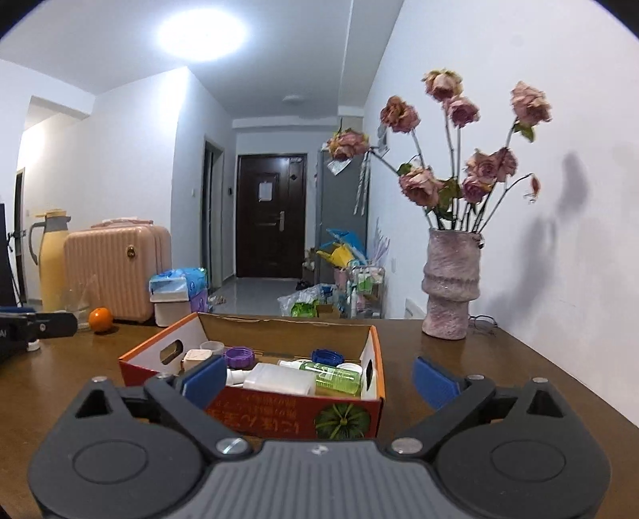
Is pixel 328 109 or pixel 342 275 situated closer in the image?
pixel 342 275

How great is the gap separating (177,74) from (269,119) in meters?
2.085

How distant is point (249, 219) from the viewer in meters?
4.884

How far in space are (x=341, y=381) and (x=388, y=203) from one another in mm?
1994

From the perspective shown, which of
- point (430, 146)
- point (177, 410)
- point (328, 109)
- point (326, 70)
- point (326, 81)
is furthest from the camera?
point (328, 109)

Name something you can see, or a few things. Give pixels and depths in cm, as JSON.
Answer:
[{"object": "blue lid", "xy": [325, 356], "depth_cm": 47.8}, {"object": "purple lid", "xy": [239, 356], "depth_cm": 45.5}, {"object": "white flat bottle", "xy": [280, 380], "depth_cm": 34.8}, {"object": "green bottle", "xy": [338, 378], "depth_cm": 39.0}]

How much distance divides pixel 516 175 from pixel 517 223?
0.126m

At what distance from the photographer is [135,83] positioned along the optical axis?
2469 millimetres

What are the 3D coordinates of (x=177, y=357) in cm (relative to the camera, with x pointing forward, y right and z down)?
(42.1, -22.9, 15.2)

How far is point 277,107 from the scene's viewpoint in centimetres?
402.4

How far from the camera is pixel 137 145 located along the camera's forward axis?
255.1 cm

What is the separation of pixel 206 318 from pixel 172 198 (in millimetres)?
2617

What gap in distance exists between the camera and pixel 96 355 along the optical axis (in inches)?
17.06

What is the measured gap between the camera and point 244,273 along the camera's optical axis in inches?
196.77

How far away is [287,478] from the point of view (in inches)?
1.69

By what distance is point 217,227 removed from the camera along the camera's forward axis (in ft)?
13.693

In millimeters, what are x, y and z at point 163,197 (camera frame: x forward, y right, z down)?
(2632, -1546, -643)

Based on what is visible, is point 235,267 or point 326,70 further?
point 235,267
